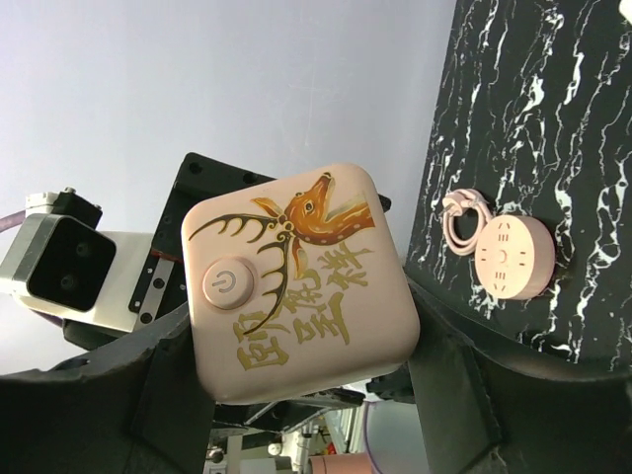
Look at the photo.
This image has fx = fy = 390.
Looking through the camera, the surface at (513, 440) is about 6.3 centimeters away.
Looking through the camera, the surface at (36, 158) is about 63.0 centimeters away.
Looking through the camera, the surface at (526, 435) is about 5.9 centimeters away.
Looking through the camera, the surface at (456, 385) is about 8.7 centimeters away.
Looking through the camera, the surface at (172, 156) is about 67.6 centimeters away.
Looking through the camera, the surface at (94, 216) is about 21.0 centimeters away.
